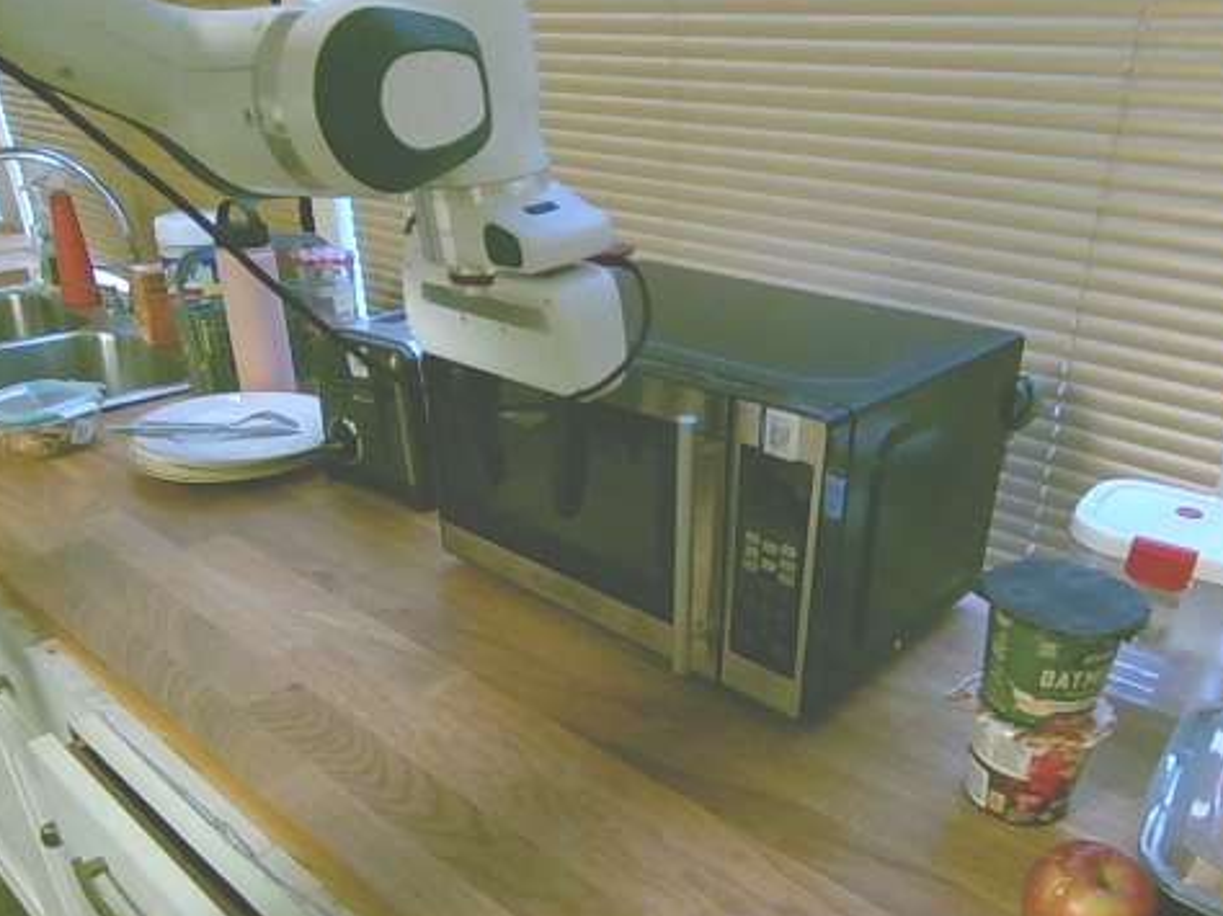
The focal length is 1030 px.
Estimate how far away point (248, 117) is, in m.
0.52
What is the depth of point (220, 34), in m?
0.53
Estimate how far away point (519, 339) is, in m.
0.64
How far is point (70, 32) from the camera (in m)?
0.48
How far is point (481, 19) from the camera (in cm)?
54.9
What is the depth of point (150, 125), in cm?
54.6
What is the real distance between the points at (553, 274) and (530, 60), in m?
0.12
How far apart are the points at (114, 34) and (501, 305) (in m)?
0.24
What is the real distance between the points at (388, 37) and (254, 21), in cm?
8.3
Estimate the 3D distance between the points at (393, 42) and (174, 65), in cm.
13.1
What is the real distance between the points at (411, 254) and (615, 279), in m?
0.17
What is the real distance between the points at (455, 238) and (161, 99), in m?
0.16
